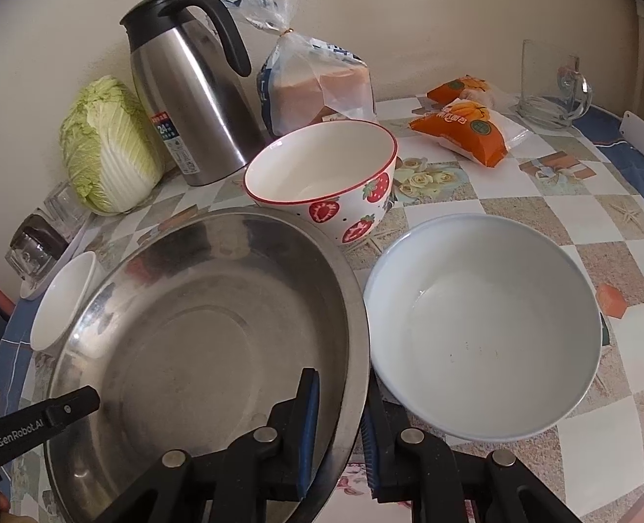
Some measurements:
### Camera-to-point (115, 454) range? [inches]
5.1

### Need to know the nearer one: point (379, 271) or point (304, 464).
point (304, 464)

### What is the depth value of point (345, 213)? [inches]
7.3

### What is the depth value of point (523, 340)? [inches]
5.1

### How far is point (522, 341) from where the picture was taken? [inches]
5.1

